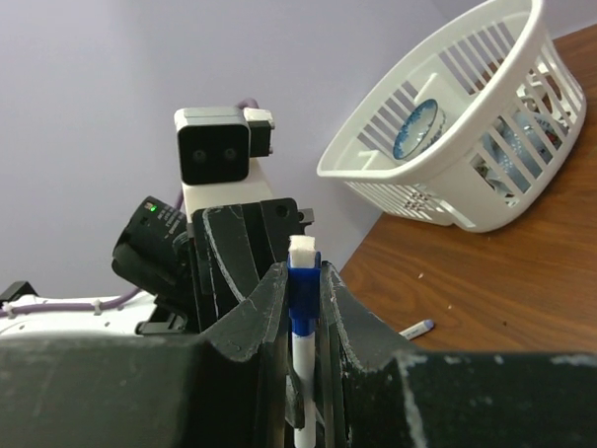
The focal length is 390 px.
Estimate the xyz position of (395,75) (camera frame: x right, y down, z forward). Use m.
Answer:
(0.186, -0.285, 0.741)

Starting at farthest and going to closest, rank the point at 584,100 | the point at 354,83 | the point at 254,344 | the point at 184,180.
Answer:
the point at 354,83
the point at 584,100
the point at 184,180
the point at 254,344

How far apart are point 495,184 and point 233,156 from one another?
0.34 meters

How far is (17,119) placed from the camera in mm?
609

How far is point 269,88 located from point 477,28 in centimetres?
36.0

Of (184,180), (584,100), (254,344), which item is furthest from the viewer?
(584,100)

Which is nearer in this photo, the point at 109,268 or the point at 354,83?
the point at 109,268

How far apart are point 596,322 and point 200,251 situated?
1.105 ft

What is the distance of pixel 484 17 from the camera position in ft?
1.87

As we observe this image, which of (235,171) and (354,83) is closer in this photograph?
(235,171)

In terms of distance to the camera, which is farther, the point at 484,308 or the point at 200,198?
the point at 484,308

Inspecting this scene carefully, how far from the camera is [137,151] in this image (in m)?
0.67

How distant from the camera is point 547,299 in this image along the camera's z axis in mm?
375

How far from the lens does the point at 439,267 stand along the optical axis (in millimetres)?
534

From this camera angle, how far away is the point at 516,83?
39.5cm

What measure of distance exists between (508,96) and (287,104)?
16.79 inches

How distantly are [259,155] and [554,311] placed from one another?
318 mm

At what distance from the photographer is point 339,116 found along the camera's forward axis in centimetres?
76.8

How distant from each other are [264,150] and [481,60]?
55.8 centimetres

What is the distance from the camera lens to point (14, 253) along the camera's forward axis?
0.63 m

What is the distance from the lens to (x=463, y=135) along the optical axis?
39.1 centimetres

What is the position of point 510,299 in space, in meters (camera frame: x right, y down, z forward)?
(0.228, 0.081, 0.409)

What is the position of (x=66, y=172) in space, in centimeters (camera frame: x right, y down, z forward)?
(-37.8, -8.5, 63.7)
